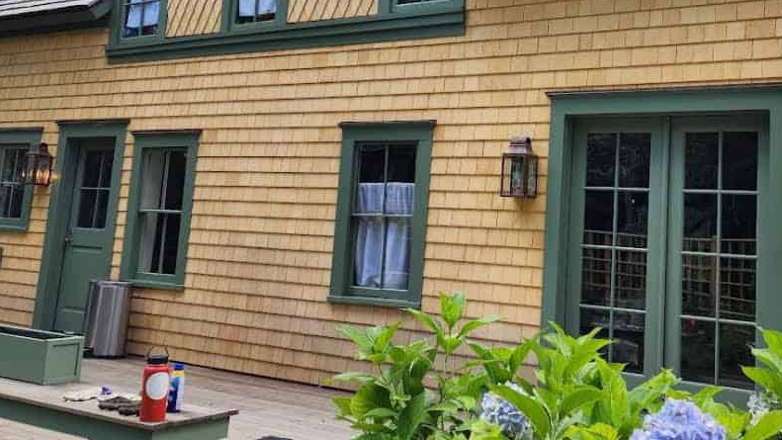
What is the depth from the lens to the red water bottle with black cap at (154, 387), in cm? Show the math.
Opposite edges: (158, 350), (151, 423)
Physical size across the line of sight ~ 31.2 cm
Apparent size = sqrt((158 - 151)**2 + (423 - 350)**2) = 73 px
Focal length ~ 770 px
Depth = focal length * physical size / apparent size = 770 * 31.2 / 73 = 329.1 cm
